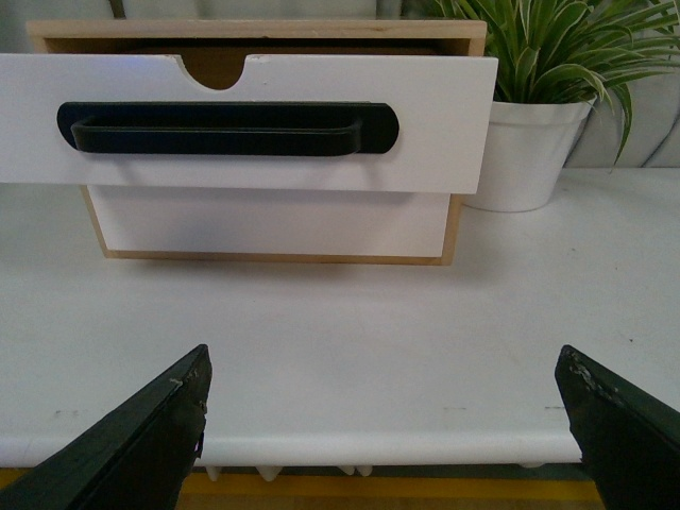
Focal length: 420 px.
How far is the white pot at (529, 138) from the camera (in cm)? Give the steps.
True size ≈ 13.2 cm
Edge pixels: (512, 211), (542, 105)
Size in the image = √((542 - 512)² + (211 - 105)²) = 110 px
Distance from the camera = focal length · true size / size in the image = 420 · 13.2 / 110 = 50.4 cm
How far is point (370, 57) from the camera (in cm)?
23.3
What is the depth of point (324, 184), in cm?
27.2
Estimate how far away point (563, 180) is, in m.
0.620
